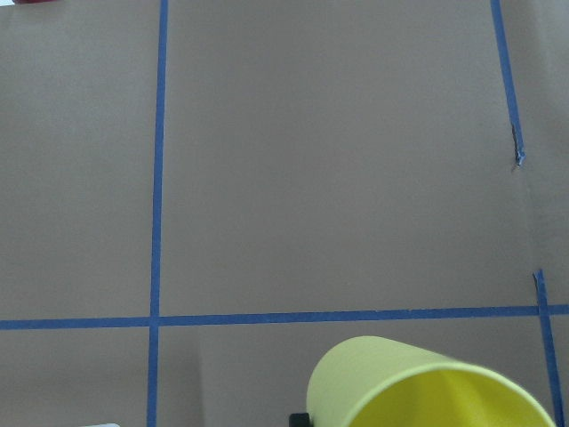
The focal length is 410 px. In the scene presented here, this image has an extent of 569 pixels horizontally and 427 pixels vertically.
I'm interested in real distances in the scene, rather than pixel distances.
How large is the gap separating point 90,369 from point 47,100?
31.7 centimetres

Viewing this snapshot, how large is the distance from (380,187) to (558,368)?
24.9 cm

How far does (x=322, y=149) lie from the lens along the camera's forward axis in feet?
1.52

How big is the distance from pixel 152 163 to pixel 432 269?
1.076 feet

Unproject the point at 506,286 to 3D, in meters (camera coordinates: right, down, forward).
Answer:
(0.225, 0.072, 0.420)

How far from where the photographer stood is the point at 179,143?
47.4 cm

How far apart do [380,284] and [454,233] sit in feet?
0.31

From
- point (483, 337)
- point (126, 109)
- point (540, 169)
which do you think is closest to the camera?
point (483, 337)

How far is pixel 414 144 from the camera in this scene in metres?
0.46

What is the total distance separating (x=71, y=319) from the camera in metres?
0.44

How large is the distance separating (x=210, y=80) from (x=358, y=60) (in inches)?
6.90

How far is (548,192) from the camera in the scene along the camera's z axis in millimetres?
436

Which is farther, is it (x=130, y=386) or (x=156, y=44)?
(x=156, y=44)

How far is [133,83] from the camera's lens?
0.49m

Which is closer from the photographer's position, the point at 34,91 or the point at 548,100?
the point at 548,100

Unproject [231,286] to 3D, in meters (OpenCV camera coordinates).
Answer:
(-0.057, 0.074, 0.439)

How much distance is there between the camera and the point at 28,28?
518 mm

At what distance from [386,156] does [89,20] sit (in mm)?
401

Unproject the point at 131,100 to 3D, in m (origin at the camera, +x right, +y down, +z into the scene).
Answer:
(-0.182, -0.136, 0.489)

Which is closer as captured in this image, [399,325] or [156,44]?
[399,325]

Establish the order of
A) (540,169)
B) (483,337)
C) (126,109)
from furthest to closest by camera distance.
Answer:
(126,109) > (540,169) > (483,337)

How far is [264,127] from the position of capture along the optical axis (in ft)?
1.55

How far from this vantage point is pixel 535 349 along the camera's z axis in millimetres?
407
